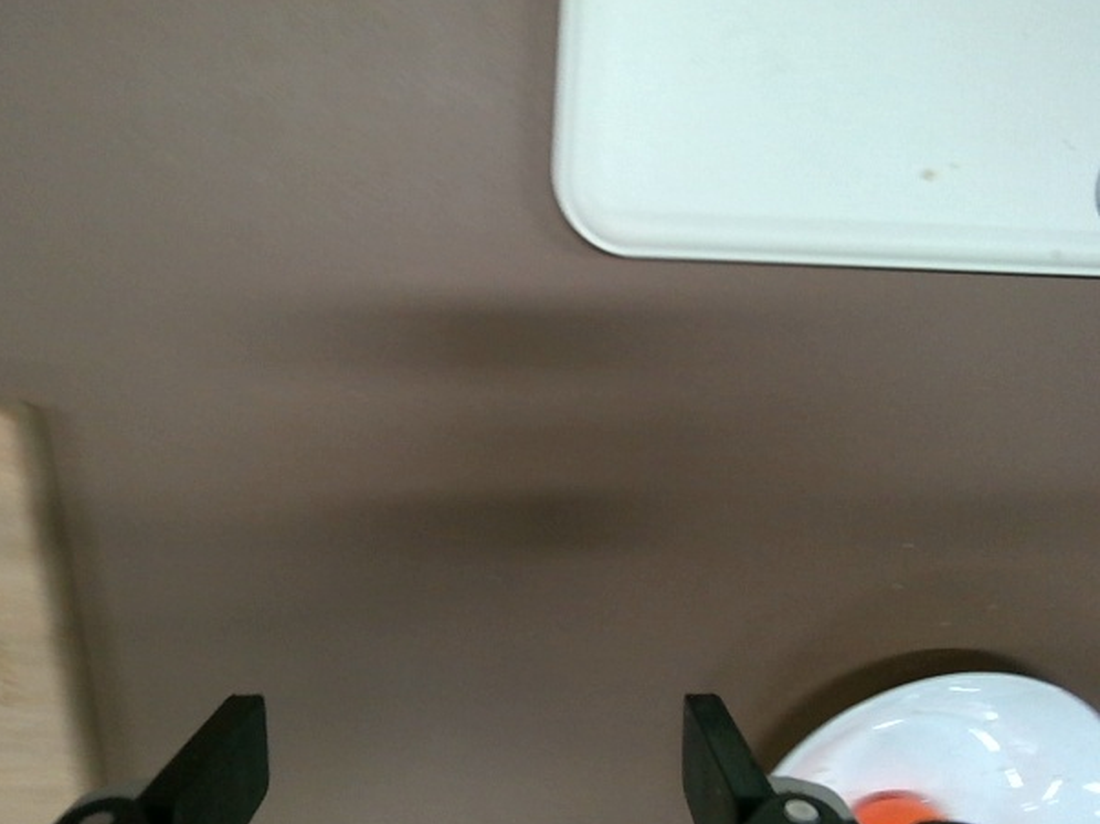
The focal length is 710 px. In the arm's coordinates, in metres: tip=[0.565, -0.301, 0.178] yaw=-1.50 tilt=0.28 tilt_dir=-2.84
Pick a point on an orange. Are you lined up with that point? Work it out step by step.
Orange: pixel (885, 813)
Going straight down, the gripper lands at: (473, 436)
Error right in the image ≈ 0.230 m
Error up in the image ≈ -0.233 m
Image right, in the arm's axes = (cos(yaw), sin(yaw)) = (cos(-1.50), sin(-1.50)) = (0.071, -0.997)
Image up, in the arm's axes = (-sin(yaw), cos(yaw)) = (0.997, 0.071)
Move = error right · image right + error up · image up = 0.230 · (0.071, -0.997) + (-0.233) · (0.997, 0.071) = (-0.216, -0.246) m
New position = tip + move = (0.565, -0.301) + (-0.216, -0.246) = (0.349, -0.547) m
Distance to move = √((-0.216)² + (-0.246)²) = 0.327 m
Lined up (within 0.02 m)? 0.327 ≥ 0.02, so no
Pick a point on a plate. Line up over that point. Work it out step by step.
Plate: pixel (989, 728)
Going straight down, the gripper lands at: (473, 436)
Error right in the image ≈ 0.287 m
Error up in the image ≈ -0.182 m
Image right, in the arm's axes = (cos(yaw), sin(yaw)) = (cos(-1.50), sin(-1.50)) = (0.071, -0.997)
Image up, in the arm's axes = (-sin(yaw), cos(yaw)) = (0.997, 0.071)
Move = error right · image right + error up · image up = 0.287 · (0.071, -0.997) + (-0.182) · (0.997, 0.071) = (-0.161, -0.299) m
New position = tip + move = (0.565, -0.301) + (-0.161, -0.299) = (0.404, -0.600) m
Distance to move = √((-0.161)² + (-0.299)²) = 0.340 m
Already lined up (within 0.02 m)? 0.340 ≥ 0.02, so no
